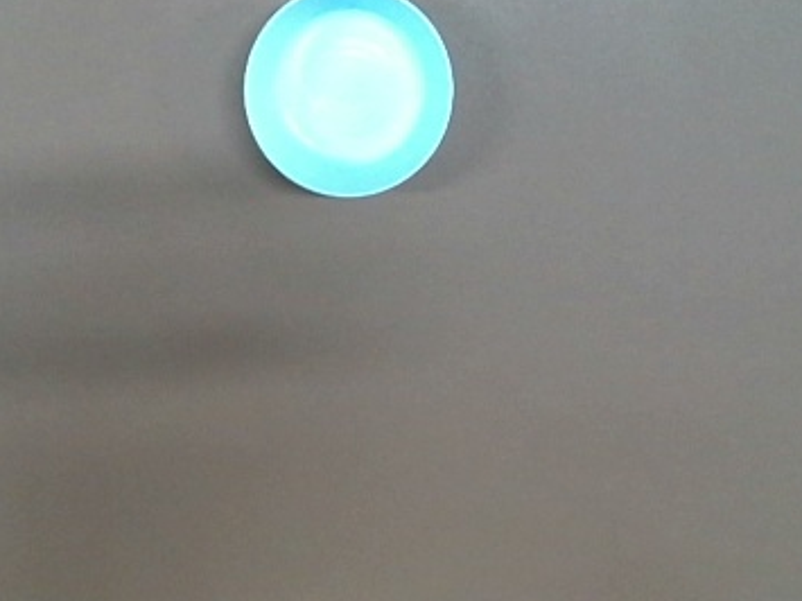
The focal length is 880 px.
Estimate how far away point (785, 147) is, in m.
0.529
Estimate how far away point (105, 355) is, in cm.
59.7
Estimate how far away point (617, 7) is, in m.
0.511
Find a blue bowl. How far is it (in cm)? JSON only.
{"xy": [349, 68], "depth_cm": 52.5}
